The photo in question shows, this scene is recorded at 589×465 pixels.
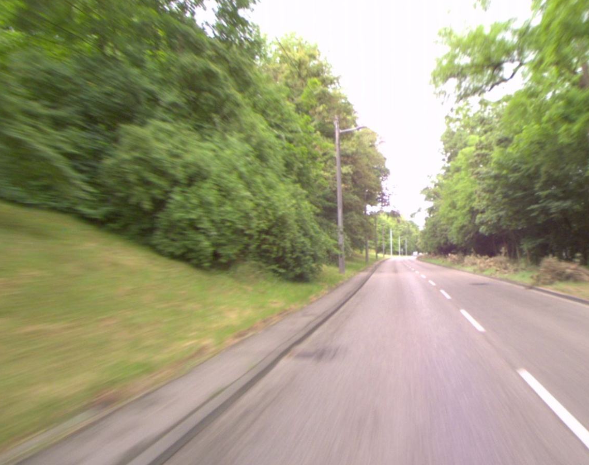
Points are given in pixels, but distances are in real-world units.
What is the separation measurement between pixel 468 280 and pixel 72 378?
19962 mm

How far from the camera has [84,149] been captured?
52.0 feet

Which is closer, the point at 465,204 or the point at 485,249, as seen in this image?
the point at 465,204

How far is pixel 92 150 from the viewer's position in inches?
629

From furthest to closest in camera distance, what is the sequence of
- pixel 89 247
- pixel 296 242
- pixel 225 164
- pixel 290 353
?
pixel 296 242 > pixel 225 164 > pixel 89 247 > pixel 290 353

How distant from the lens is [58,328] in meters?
7.43

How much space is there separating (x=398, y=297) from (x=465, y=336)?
782 centimetres

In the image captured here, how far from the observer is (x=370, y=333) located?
375 inches

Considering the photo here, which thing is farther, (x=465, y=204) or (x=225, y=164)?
(x=465, y=204)

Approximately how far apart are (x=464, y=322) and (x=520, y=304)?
3.46m

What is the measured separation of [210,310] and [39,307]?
338cm

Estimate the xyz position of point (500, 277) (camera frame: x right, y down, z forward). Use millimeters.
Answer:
(10192, 2189, 21527)

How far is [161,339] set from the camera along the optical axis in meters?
8.08

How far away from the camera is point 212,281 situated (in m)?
14.4

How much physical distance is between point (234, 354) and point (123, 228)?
28.4 ft

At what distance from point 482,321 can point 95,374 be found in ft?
24.5

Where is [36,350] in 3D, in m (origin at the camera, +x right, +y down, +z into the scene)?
(-2.96, 1.44, 6.59)

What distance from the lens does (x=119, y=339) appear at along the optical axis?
750cm

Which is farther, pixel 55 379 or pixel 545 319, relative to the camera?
pixel 545 319

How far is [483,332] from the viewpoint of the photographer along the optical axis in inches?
338

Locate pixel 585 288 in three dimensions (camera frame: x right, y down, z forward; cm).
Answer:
(922, 175, 1318)

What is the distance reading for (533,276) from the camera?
1827 cm

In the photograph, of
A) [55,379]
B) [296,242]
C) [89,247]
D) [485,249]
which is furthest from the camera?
[485,249]
